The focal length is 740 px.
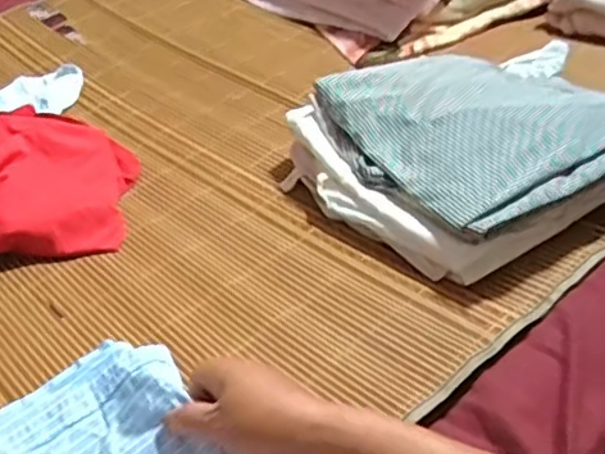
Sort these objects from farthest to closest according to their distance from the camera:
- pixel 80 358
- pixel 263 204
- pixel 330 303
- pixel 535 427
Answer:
pixel 263 204
pixel 330 303
pixel 80 358
pixel 535 427

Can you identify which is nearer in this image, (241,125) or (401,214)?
(401,214)

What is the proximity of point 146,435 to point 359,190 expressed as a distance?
31.9 cm

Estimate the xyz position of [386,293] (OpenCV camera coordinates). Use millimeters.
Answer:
(74, 59, 667)

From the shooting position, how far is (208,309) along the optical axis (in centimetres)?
68.4

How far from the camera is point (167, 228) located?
762mm

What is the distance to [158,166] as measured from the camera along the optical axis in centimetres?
84.5

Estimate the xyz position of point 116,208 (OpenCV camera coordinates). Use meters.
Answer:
(-0.197, -0.020, 0.766)

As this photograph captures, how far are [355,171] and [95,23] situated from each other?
2.020 feet

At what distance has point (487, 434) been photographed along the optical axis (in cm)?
55.3

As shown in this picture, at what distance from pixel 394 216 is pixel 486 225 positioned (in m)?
0.09

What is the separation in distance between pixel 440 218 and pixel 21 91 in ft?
2.03

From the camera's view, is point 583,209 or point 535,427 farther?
point 583,209

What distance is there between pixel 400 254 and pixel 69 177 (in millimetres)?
354

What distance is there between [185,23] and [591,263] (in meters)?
0.71

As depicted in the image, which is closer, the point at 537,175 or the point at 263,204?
the point at 537,175

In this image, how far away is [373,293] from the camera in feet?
2.20

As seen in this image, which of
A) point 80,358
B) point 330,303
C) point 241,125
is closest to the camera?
point 80,358

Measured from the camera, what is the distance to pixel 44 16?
3.828 feet

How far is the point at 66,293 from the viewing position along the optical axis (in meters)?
0.69

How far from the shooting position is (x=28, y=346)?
63.6 centimetres

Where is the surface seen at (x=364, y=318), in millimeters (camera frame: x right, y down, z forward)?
(53, 80, 652)

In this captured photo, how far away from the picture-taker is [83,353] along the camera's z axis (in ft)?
2.05
